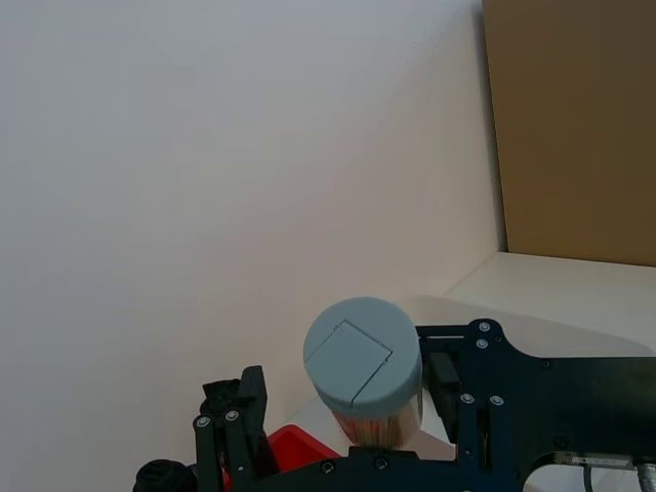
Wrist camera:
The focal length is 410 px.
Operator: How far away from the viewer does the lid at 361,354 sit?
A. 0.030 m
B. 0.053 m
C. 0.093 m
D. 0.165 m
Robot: D
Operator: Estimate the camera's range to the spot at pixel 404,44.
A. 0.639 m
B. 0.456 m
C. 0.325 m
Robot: A
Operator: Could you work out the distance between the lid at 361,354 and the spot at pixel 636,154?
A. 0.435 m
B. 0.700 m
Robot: B
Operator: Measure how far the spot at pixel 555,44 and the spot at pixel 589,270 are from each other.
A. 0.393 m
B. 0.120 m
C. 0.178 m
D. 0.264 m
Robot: A
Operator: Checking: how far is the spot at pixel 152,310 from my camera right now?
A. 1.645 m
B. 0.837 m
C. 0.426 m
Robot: C
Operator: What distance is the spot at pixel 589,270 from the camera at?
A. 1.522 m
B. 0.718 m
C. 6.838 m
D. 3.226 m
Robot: B
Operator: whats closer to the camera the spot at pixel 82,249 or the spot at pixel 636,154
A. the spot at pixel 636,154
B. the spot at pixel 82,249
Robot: B
